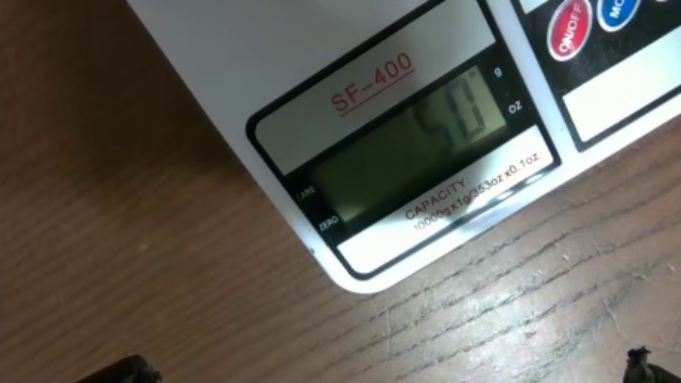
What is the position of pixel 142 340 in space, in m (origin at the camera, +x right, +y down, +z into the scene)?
(-0.066, 0.050, 0.167)

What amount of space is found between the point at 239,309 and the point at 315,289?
0.086 feet

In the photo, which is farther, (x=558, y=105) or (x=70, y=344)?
(x=70, y=344)

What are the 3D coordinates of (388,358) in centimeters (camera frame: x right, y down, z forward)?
(1.7, 5.8, 16.4)

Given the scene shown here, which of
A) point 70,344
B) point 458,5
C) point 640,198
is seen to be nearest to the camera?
point 458,5

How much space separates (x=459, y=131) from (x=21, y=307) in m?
0.151

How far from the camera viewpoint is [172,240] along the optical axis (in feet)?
0.522

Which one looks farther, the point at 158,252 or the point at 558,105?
the point at 158,252

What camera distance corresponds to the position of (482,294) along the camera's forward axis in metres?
0.158

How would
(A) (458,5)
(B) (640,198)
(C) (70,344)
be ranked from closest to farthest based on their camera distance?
(A) (458,5), (B) (640,198), (C) (70,344)

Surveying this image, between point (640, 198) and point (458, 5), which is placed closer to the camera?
point (458, 5)

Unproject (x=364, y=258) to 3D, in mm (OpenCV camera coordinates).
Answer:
(7, 19, 140)

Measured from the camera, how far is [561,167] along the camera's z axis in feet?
0.433

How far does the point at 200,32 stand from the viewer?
0.123 meters

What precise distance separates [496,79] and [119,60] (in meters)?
0.107

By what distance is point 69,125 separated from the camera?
0.153 meters

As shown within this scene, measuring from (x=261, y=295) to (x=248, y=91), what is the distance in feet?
0.228

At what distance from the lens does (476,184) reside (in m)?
0.133

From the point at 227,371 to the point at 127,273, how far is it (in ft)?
0.153

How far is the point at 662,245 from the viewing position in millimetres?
151

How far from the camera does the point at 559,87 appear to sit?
12.5 centimetres

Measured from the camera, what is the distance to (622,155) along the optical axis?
14.6cm
